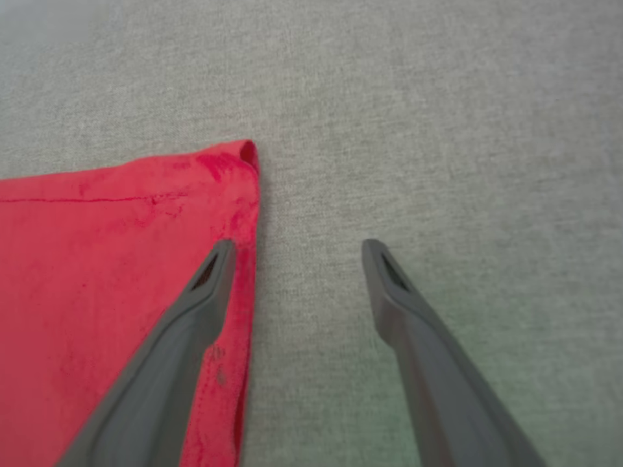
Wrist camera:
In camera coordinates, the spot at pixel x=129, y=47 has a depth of 17.3 centimetres.
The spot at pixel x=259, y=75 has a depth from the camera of 14.5 centimetres.
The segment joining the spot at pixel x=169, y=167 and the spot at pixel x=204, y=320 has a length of 8.3 centimetres.
